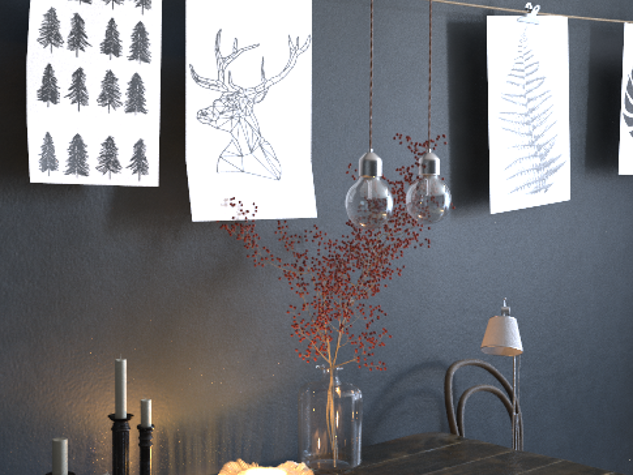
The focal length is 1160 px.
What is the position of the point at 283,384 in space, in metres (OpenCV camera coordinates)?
(-0.10, 0.43, 3.44)

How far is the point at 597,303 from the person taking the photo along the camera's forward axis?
15.1 feet

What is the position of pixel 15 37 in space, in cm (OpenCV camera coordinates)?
(-73, -48, 274)

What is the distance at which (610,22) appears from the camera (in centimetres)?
455

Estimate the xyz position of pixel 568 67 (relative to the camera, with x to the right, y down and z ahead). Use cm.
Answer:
(93, -63, 437)

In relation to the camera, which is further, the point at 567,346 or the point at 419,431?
the point at 567,346

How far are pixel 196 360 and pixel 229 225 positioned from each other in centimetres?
39

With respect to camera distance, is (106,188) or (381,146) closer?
(106,188)

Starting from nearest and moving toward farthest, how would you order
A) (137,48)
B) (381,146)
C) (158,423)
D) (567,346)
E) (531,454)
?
(137,48)
(158,423)
(531,454)
(381,146)
(567,346)

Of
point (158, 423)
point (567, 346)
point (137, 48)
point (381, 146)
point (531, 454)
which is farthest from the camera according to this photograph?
point (567, 346)

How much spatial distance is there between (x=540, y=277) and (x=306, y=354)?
1.42m

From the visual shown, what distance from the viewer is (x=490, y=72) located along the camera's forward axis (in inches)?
153

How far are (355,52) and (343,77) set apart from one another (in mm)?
94

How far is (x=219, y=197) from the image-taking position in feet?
10.1

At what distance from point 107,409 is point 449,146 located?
5.06ft

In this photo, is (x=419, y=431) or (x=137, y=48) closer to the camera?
(x=137, y=48)

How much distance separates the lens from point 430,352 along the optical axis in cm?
390

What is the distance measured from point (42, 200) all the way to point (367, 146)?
1.18 metres

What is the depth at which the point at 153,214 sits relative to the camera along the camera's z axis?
3.06 m

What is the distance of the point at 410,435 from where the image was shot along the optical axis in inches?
144

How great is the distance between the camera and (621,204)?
4674mm

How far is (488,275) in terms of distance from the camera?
4.10 metres

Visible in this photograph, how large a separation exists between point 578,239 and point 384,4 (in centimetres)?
136
